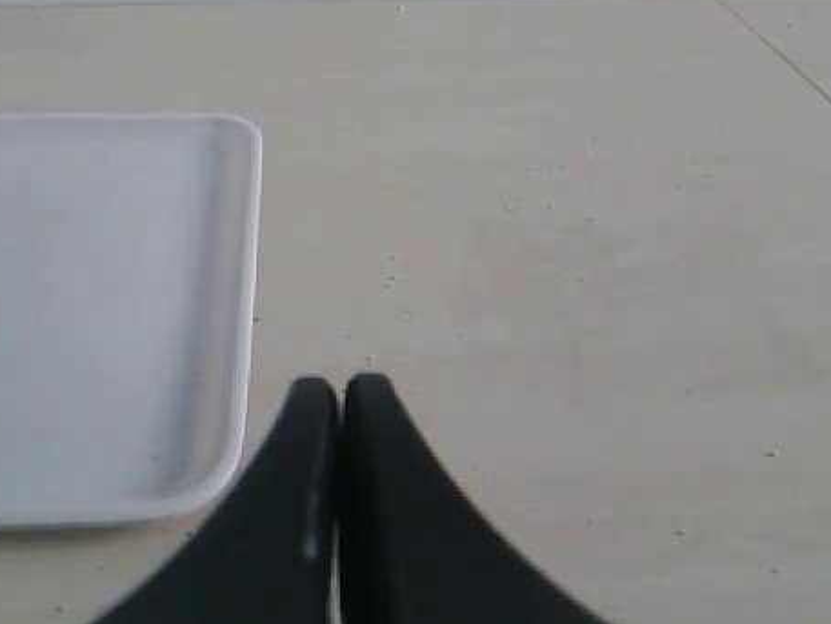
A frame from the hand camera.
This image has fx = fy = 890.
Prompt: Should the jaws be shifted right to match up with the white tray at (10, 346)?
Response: No.

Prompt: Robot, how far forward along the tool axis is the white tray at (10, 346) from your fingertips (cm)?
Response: 23

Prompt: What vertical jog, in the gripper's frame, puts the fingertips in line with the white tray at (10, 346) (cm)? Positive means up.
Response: -12

